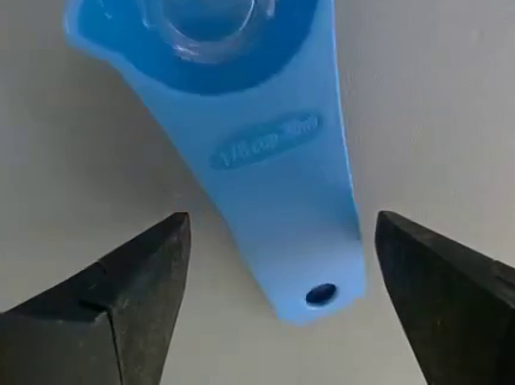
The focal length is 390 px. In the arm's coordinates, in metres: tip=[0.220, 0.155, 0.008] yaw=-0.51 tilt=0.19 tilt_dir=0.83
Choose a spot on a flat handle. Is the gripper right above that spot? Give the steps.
Flat handle: pixel (287, 229)
Going straight down, the gripper lands at: (295, 238)
Gap right in the picture ≈ -0.002 m
Gap up in the picture ≈ 0.003 m
Picture right, in the arm's axes = (cos(yaw), sin(yaw)) = (cos(-0.51), sin(-0.51)) = (0.873, -0.488)
Picture up, in the arm's axes = (-sin(yaw), cos(yaw)) = (0.488, 0.873)
Move = gap right · picture right + gap up · picture up = -0.002 · (0.873, -0.488) + 0.003 · (0.488, 0.873) = (0.000, 0.004) m
Goal = tip + move = (0.220, 0.155) + (0.000, 0.004) = (0.220, 0.159) m
Length of the move = √(0.000² + 0.004²) = 0.004 m
Lined up (within 0.02 m)? 0.004 < 0.02, so yes
